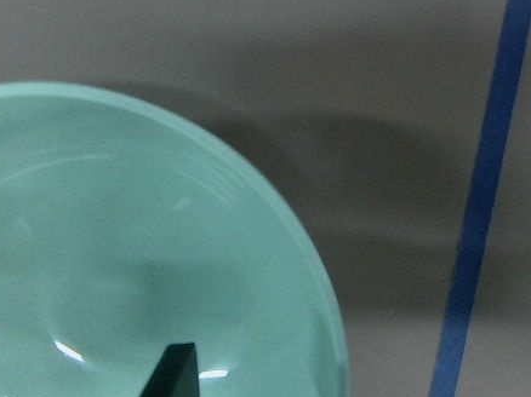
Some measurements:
- remaining end effector advance to the green bowl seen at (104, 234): 39 mm
- alignment offset from the gripper's centerline to the green bowl: left: 89 mm, then up: 24 mm
